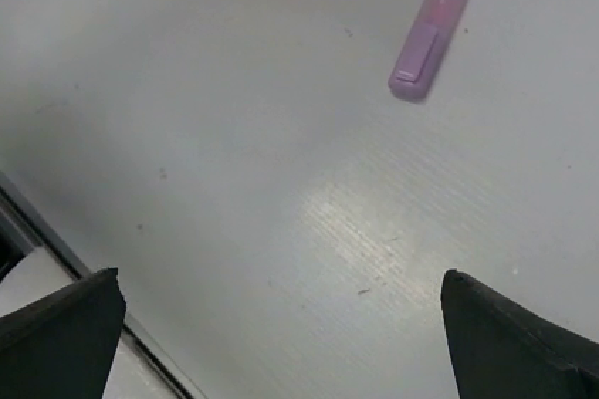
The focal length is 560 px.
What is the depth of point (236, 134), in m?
0.38
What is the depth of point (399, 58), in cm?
34.7
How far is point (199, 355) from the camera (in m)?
0.34
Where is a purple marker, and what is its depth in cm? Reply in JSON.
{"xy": [429, 39], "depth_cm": 34.3}
